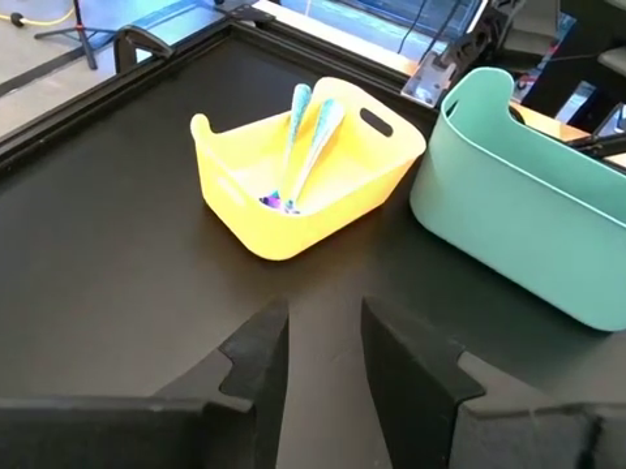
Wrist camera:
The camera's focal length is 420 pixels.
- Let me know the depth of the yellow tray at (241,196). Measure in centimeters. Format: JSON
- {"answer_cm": 31.4}
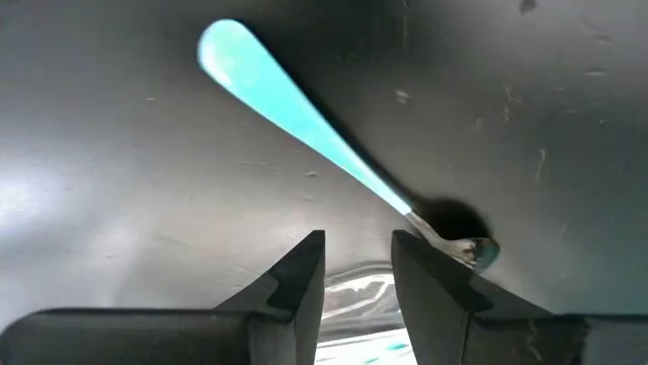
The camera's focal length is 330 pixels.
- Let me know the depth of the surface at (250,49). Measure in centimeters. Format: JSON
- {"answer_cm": 9.9}
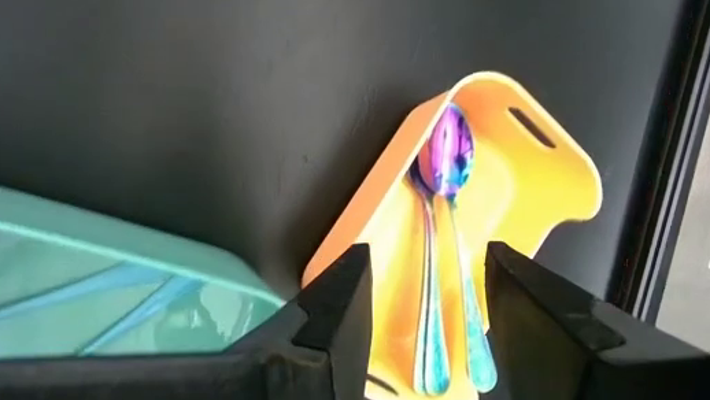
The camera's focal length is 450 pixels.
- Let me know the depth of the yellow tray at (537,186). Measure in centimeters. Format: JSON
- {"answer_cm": 34.5}
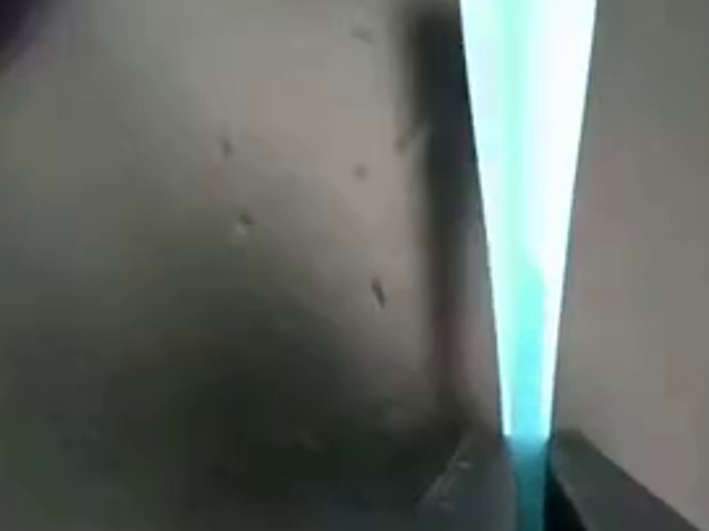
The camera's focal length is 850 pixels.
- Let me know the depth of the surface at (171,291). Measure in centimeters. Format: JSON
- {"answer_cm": 12.8}
